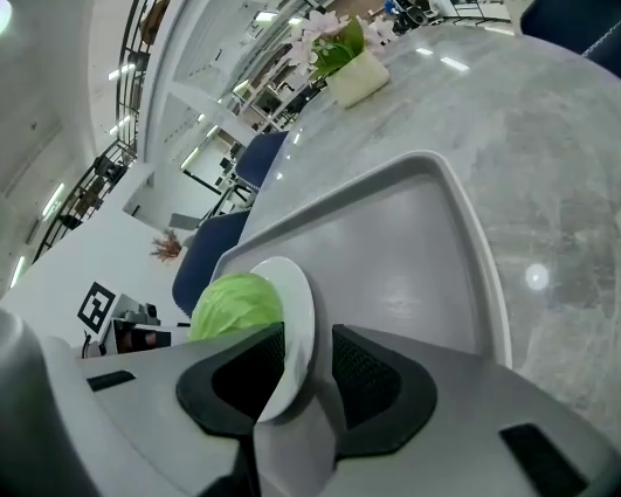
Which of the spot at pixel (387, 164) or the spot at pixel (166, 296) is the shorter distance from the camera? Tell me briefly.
The closer one is the spot at pixel (387, 164).
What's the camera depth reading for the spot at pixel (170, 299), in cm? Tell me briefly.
That's 213.8 centimetres.
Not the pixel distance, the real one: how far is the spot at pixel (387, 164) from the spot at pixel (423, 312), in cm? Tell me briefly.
Best guess: 11.1 centimetres.
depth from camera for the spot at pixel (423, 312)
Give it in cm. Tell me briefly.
The spot at pixel (423, 312) sits about 9.5 centimetres away.
